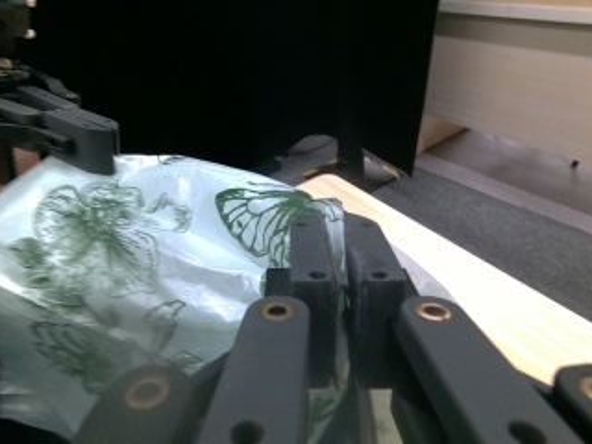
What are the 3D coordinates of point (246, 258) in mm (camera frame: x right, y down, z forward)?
(-18, 13, 145)

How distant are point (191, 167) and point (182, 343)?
0.075 m

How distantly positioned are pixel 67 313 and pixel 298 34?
158.6 centimetres

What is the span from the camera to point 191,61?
1.339m

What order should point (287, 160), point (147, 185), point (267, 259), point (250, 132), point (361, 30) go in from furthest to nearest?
point (287, 160) > point (250, 132) > point (361, 30) > point (147, 185) > point (267, 259)

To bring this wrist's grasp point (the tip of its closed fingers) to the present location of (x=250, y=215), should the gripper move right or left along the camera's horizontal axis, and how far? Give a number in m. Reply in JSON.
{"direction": "left", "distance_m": 0.026}

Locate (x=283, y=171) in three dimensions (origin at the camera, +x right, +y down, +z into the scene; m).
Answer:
(-0.056, -0.240, 1.893)

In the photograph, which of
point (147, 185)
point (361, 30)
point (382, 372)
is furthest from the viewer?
point (361, 30)

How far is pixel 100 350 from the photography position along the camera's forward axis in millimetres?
154

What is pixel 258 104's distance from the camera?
159.9 cm

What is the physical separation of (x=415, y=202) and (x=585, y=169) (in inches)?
30.30

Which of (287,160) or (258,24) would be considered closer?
(258,24)

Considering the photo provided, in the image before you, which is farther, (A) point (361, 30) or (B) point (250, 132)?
(B) point (250, 132)

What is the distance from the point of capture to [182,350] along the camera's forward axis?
0.143 m

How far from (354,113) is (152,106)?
80.0 centimetres

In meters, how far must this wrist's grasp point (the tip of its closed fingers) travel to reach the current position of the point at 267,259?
0.035

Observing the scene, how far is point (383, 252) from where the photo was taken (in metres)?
0.089

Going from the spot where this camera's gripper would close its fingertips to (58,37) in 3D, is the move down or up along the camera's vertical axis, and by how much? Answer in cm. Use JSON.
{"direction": "up", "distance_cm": 49.9}

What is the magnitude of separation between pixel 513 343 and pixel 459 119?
1.470 metres

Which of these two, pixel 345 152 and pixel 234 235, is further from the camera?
pixel 345 152

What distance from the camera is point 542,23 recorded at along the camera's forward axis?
1.262 m

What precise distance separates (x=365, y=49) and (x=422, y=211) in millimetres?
668

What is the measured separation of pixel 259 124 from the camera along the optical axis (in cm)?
165.8

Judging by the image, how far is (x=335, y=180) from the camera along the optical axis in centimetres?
68.3

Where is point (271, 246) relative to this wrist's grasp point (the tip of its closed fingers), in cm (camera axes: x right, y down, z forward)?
(-1.7, 0.3, 3.0)

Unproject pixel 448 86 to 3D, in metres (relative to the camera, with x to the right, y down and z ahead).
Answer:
(0.629, -0.561, 1.649)

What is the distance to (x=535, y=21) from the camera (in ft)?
4.185
